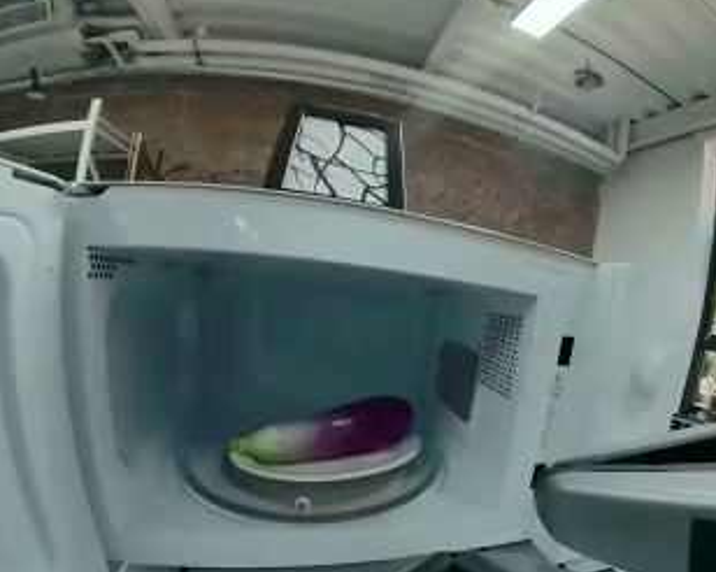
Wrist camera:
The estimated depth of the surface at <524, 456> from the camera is 21.3 centimetres.
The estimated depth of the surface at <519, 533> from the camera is 21.1 centimetres.
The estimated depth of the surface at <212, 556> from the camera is 19.1 centimetres.
